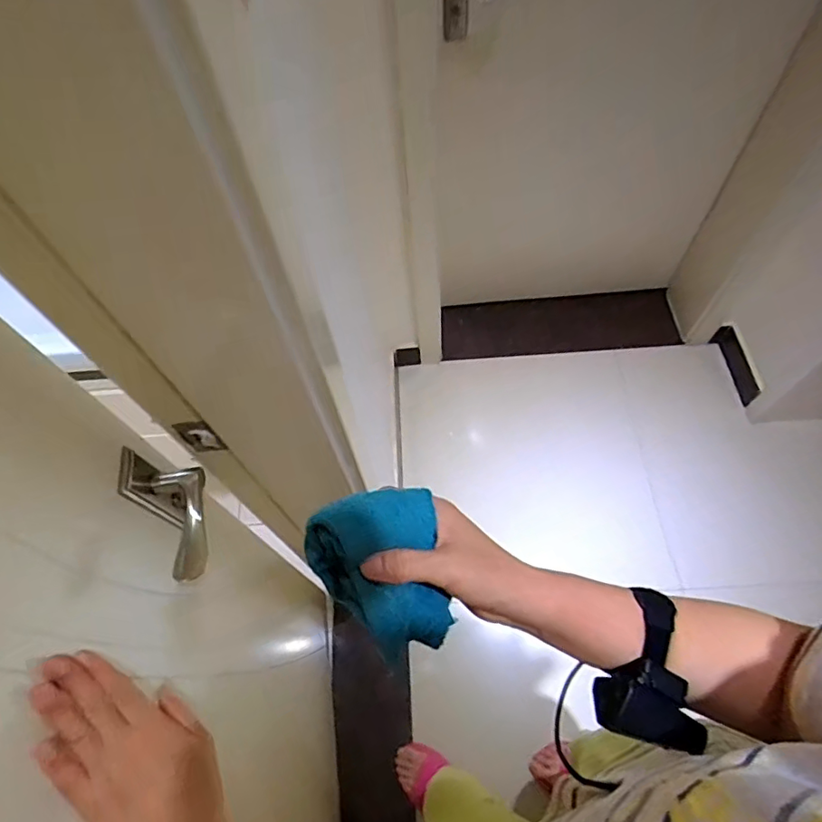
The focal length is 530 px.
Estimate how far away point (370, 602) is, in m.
0.304
